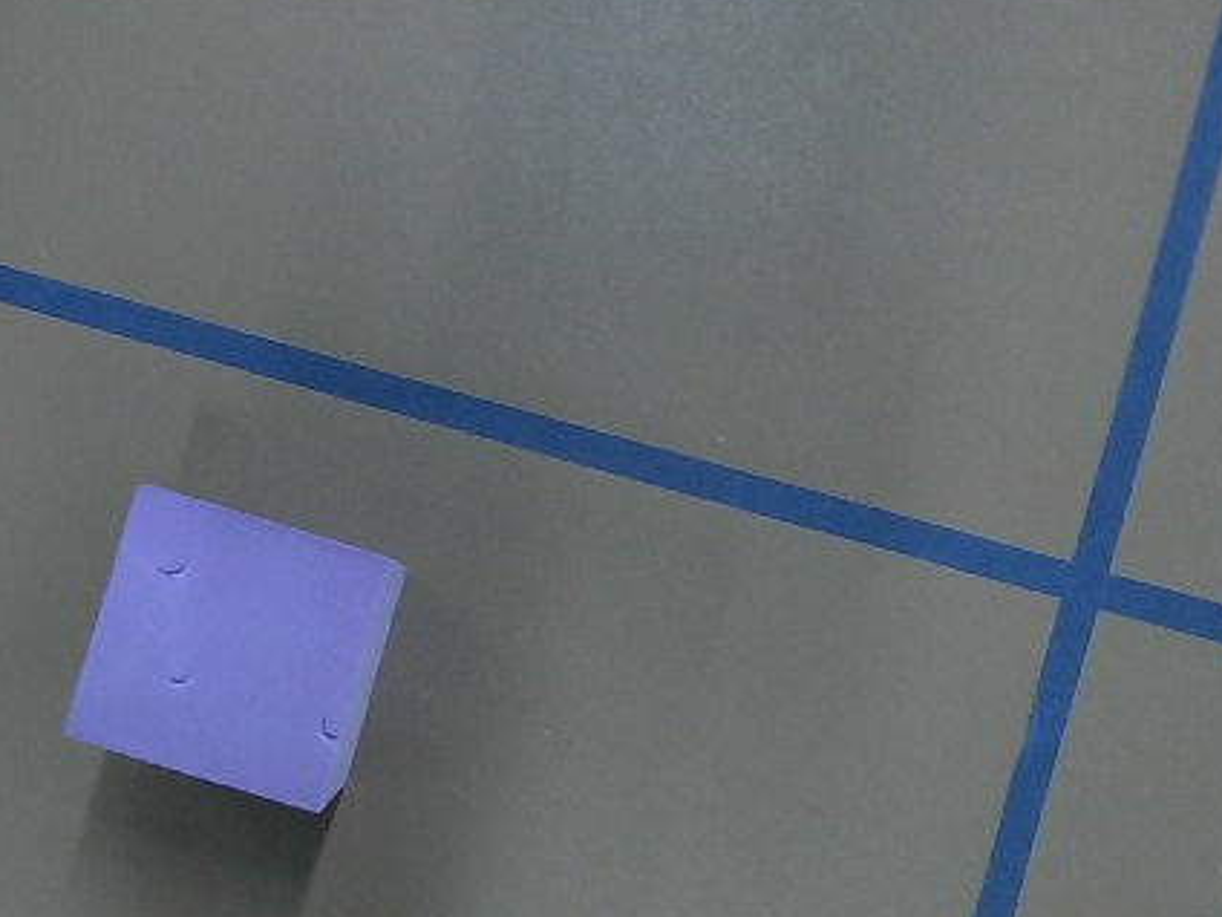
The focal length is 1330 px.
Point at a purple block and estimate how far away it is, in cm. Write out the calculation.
Location: (240, 624)
Edges: (103, 609), (370, 690)
Span in pixels = √((370 - 103)² + (690 - 609)²) = 279 px
Real span ≈ 6.4 cm
Distance = focal length · real span / span in pixels = 1330 · 6.4 / 279 = 30.5 cm
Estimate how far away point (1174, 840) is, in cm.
35.2
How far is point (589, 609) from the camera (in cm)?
36.1
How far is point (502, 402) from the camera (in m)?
0.364
